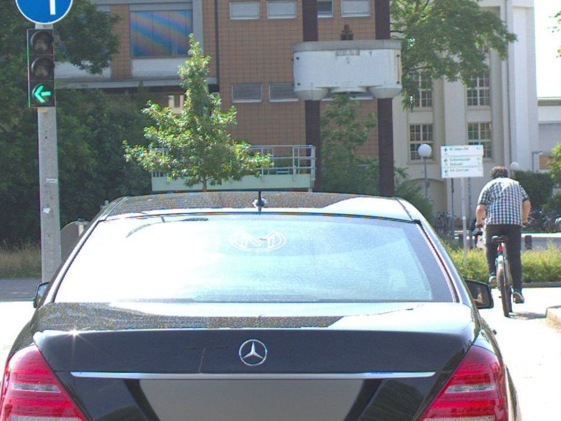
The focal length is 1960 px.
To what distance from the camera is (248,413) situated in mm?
5976

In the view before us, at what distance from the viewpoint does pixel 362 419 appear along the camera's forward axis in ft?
19.7

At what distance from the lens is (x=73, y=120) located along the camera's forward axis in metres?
61.4

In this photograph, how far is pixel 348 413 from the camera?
597 cm

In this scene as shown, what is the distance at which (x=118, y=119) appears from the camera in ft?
220

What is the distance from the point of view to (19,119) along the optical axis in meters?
59.4

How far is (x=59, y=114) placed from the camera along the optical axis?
201 ft
